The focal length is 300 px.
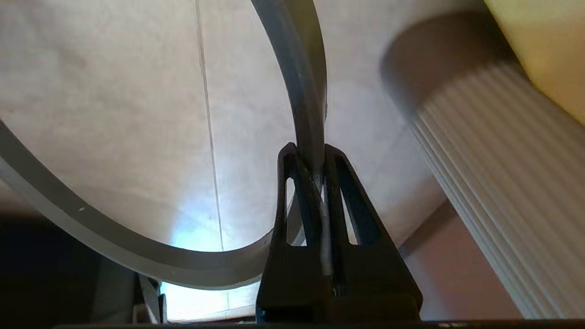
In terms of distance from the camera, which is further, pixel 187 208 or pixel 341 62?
pixel 187 208

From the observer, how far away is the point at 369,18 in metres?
0.307

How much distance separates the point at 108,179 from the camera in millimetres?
410

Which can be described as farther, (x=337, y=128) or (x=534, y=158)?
(x=337, y=128)

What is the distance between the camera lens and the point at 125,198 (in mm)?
452

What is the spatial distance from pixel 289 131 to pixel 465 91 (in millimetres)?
236

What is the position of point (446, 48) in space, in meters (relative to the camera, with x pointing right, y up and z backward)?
(0.136, 0.106, -0.260)

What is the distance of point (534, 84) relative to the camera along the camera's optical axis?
0.217m

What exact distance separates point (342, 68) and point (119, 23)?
0.766 ft

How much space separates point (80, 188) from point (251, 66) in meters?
0.304

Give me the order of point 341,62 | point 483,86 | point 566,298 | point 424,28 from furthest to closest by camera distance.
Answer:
point 341,62 → point 424,28 → point 483,86 → point 566,298

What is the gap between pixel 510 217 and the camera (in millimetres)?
213

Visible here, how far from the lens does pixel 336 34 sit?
312mm

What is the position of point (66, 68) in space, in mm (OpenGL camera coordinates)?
(-214, 92, -272)

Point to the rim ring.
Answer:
(302, 91)

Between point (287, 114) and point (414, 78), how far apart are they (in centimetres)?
17.1

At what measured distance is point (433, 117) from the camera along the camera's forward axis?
26.9 centimetres

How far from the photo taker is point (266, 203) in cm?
56.7
